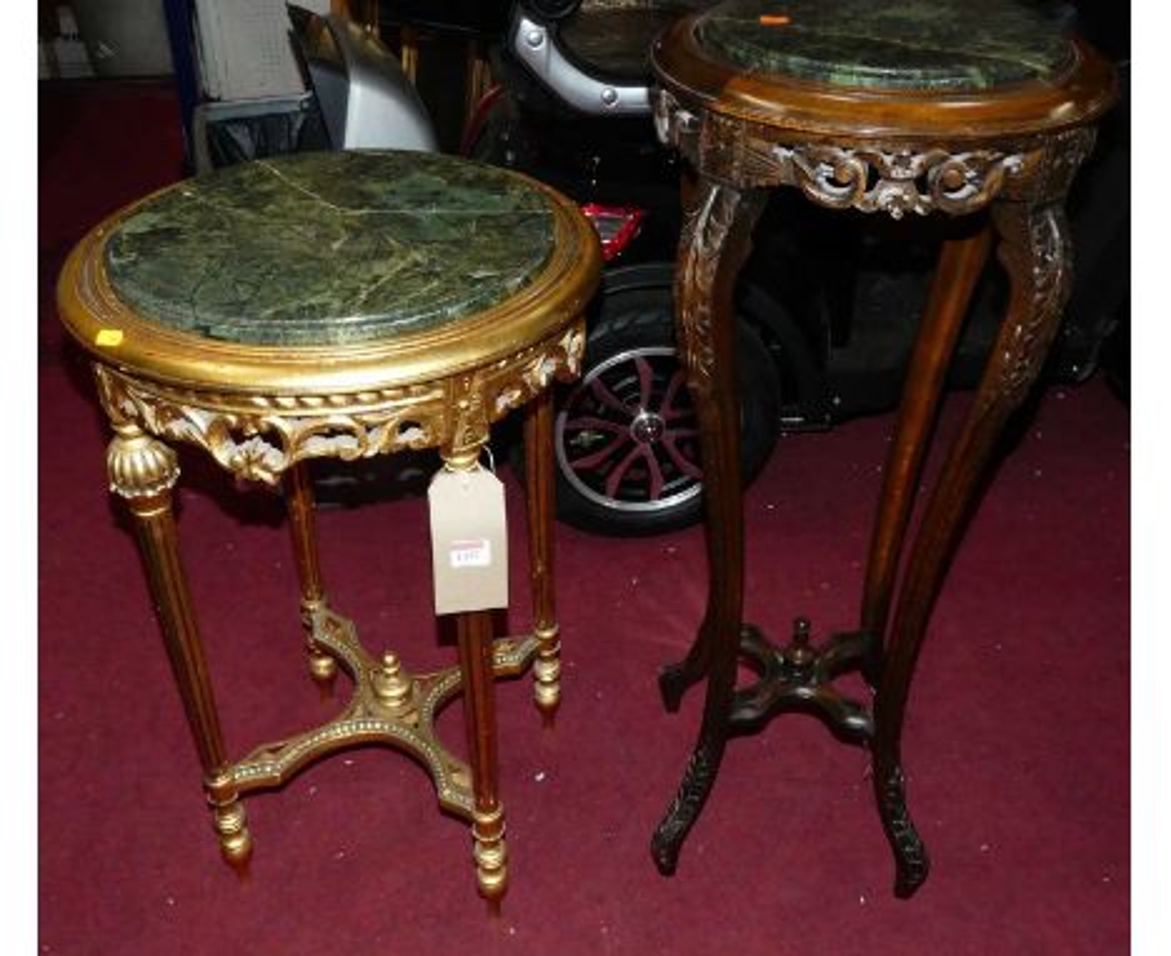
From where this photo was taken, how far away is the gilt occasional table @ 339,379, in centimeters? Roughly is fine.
160cm

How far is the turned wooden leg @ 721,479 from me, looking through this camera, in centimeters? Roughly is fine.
187cm

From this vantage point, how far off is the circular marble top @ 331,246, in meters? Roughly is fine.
1.73m

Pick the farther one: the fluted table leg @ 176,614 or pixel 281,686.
pixel 281,686

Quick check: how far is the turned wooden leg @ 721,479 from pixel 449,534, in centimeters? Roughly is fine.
31cm

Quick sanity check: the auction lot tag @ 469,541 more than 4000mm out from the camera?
no

